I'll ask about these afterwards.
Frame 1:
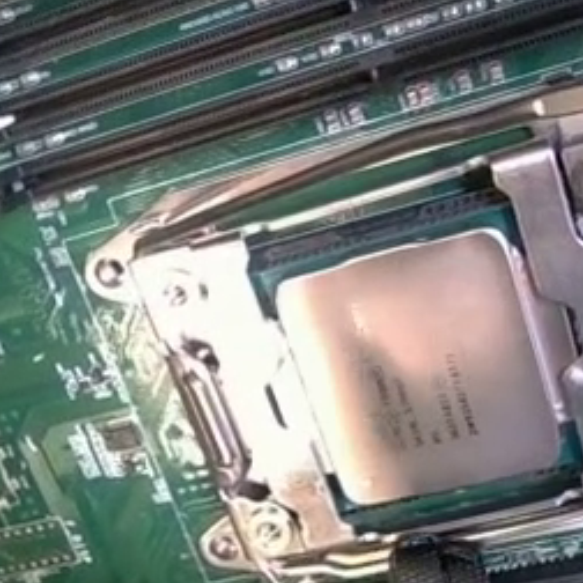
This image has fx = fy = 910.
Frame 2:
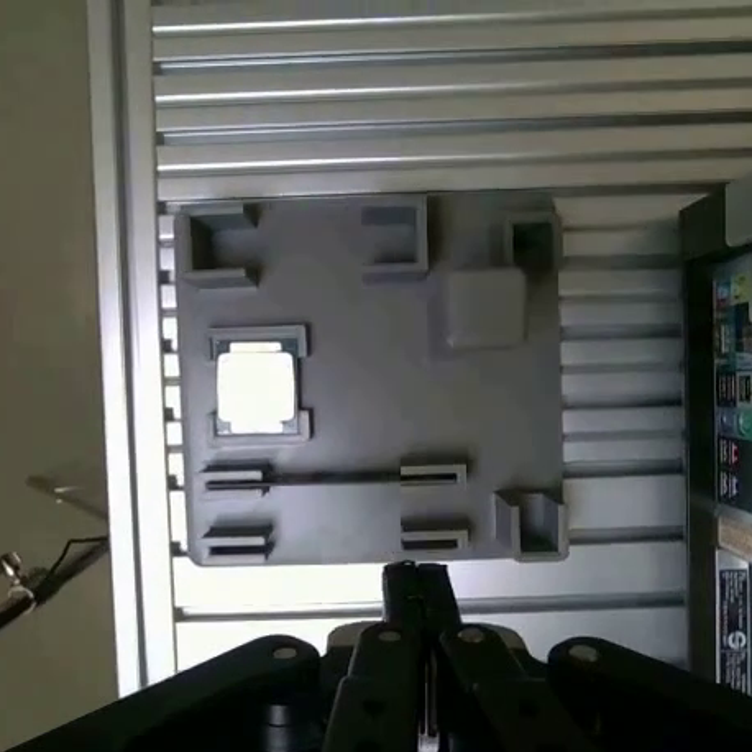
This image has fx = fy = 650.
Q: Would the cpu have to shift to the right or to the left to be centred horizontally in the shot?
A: right
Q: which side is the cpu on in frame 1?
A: right
